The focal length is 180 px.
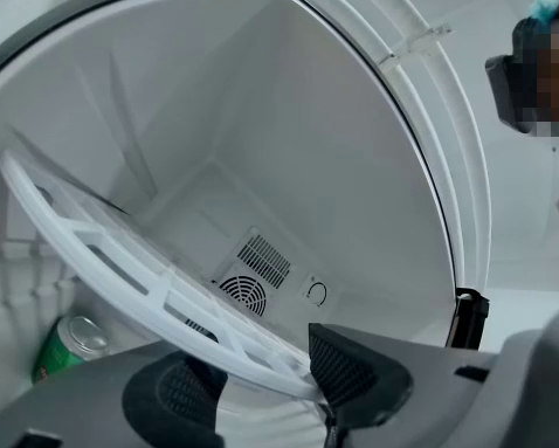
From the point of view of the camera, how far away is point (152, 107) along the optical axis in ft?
0.225

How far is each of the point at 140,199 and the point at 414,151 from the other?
22.5cm

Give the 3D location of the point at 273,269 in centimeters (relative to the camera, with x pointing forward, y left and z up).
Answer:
(26.0, 0.9, -6.9)

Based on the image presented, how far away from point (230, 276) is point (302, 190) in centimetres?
14.2

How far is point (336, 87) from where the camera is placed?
9.4cm

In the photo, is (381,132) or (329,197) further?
(329,197)

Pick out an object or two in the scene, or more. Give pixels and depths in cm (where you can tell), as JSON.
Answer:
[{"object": "green can", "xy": [68, 344]}, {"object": "round fan vent", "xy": [241, 291], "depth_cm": 21.9}, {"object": "shelf", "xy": [121, 262]}]

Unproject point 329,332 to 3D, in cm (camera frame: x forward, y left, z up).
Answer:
(7.5, -2.5, -5.2)

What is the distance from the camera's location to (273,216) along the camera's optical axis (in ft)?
0.864

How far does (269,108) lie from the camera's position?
125 mm

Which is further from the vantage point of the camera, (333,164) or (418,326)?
(418,326)

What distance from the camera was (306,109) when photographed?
114 millimetres

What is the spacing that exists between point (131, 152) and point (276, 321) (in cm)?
27.6

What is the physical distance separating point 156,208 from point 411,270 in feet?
1.017

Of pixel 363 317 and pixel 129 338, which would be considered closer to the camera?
pixel 129 338

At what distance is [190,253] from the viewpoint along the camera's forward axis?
202 millimetres

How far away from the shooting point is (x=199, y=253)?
0.208 metres

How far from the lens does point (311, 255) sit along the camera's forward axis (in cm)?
29.1
